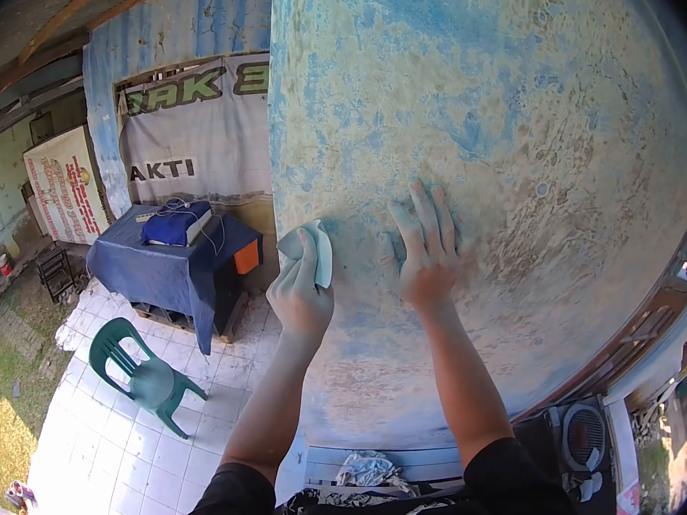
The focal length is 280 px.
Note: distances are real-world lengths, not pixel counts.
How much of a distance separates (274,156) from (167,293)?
2161mm

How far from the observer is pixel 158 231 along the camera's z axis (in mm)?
1598

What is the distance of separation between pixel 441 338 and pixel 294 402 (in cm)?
22.8

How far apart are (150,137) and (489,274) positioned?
2663 millimetres

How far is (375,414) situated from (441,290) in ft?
2.17

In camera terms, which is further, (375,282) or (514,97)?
(375,282)

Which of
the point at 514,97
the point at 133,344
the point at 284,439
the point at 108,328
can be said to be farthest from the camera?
the point at 133,344

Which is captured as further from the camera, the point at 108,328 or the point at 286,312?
the point at 108,328

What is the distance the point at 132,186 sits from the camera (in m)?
2.12

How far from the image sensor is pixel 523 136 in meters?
0.25

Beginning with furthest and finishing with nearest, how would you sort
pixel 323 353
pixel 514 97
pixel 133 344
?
1. pixel 133 344
2. pixel 323 353
3. pixel 514 97

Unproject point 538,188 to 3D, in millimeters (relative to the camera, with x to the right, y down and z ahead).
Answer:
(256, -91, 286)

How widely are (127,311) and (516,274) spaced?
131.06 inches

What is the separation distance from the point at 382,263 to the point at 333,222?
0.263 feet

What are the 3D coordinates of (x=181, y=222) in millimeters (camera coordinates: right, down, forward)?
(-1081, -239, 1604)

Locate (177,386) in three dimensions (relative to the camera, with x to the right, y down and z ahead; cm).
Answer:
(-107.7, 83.9, 141.0)

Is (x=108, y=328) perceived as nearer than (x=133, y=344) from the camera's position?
Yes

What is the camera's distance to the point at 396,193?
0.32 meters

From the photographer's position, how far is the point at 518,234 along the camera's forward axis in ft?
1.09

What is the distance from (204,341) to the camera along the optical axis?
1.72 m

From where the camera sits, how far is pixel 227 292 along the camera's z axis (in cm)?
224.1

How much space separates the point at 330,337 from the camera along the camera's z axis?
20.29 inches

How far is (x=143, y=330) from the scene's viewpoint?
7.489ft
